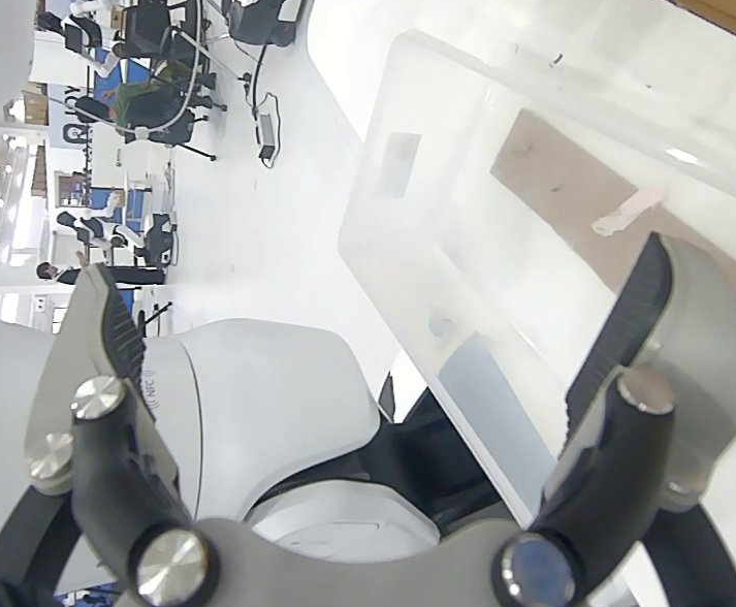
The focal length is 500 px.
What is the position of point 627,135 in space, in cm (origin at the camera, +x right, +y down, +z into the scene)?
(16.6, -10.6, 30.4)

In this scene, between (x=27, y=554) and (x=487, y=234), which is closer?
(x=27, y=554)

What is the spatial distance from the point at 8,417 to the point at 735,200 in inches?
19.42

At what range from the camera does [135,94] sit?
7.968 feet

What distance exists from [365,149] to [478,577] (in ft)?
1.25

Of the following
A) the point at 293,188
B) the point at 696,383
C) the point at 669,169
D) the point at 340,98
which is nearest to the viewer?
the point at 696,383

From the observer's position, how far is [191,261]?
3.42m

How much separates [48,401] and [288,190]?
2.24 meters

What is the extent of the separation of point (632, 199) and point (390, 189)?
201 mm

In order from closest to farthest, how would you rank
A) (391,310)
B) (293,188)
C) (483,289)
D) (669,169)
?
(669,169)
(391,310)
(483,289)
(293,188)

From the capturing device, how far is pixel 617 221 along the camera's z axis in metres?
0.32

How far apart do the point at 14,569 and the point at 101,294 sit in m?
0.05

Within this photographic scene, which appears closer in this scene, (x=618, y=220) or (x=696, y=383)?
(x=696, y=383)

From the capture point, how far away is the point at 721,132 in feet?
0.85

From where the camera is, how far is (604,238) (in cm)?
32.5

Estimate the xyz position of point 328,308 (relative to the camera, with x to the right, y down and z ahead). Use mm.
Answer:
(-129, 8, 1964)

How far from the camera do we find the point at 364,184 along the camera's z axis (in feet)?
1.40

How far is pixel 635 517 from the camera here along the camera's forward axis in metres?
0.07

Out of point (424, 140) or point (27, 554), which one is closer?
point (27, 554)

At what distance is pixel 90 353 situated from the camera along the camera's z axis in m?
0.10

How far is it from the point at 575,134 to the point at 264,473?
37.7 centimetres

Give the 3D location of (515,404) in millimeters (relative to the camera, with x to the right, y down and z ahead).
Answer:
(117, 75, 398)

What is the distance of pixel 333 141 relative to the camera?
6.234 ft
